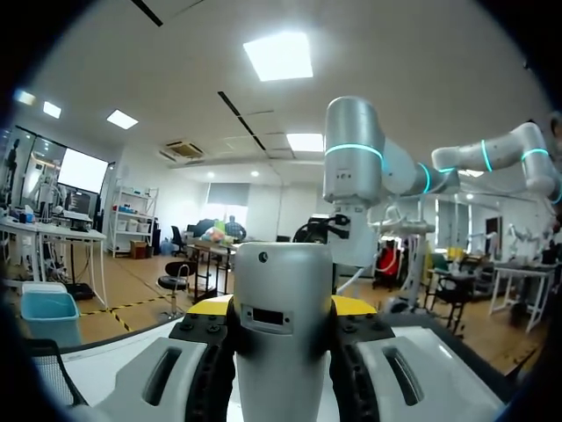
### Find the depth of the spot at x=309, y=199.
4.88 meters.

### Say the depth of the probe at x=283, y=334.
0.07 meters.

### Pick the nearer of the spot at x=288, y=226 and the spot at x=235, y=131.
The spot at x=235, y=131.

### What's the distance to the spot at x=389, y=121 from the camera position?
2.07 meters.

### What depth would a depth sensor at the camera report for the spot at x=204, y=132?
2.89 meters.

